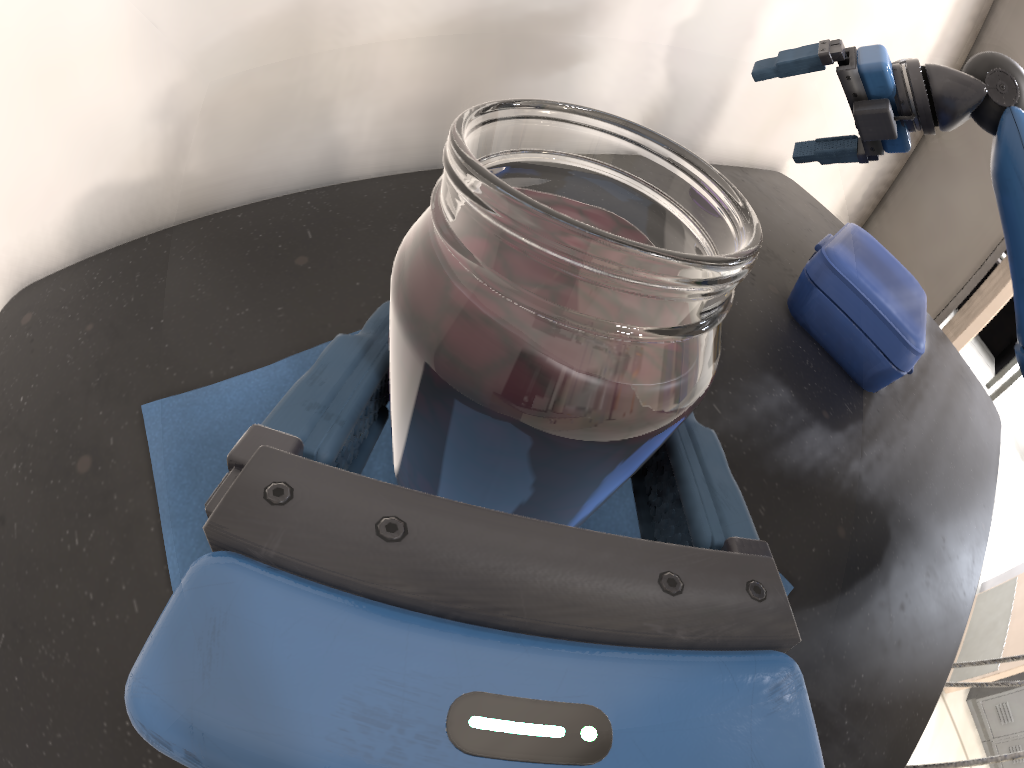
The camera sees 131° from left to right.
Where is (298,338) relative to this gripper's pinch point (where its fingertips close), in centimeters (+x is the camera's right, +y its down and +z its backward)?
(-12.5, -2.1, -7.7)

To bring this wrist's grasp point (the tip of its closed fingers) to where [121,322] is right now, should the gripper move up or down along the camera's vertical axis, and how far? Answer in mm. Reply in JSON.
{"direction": "up", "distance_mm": 35}

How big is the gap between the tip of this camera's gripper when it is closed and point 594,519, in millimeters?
92

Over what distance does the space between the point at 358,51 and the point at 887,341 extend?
0.472 metres

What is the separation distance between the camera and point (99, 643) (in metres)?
0.112

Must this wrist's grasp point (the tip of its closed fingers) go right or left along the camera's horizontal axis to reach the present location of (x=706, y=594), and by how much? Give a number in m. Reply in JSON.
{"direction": "right", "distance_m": 0.026}

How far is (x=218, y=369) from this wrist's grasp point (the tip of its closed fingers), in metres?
0.173

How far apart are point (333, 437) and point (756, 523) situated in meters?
0.231

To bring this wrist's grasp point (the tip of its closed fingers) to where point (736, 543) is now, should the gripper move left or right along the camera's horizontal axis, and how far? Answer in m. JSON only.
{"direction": "right", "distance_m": 0.043}

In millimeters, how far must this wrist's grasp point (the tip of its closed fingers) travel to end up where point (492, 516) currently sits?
91

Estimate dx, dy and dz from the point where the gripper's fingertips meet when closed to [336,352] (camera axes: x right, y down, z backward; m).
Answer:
(-0.050, -0.004, 0.045)

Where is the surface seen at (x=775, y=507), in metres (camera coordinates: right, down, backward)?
(0.158, 0.074, -0.229)

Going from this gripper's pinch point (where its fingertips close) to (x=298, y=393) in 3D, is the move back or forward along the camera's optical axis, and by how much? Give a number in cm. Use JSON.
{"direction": "back", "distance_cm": 6.2}

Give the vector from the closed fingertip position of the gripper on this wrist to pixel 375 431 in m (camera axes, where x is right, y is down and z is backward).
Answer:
(-0.044, 0.018, 0.031)

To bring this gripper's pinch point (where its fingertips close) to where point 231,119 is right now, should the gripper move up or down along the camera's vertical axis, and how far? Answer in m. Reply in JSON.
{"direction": "up", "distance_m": 0.185}

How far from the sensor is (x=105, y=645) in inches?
4.43

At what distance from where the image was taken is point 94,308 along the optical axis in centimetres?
20.7

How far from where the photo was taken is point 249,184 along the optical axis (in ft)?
0.937

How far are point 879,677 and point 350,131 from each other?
539 millimetres

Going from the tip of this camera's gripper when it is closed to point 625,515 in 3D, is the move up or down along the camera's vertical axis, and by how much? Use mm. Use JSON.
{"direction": "down", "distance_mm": 69}
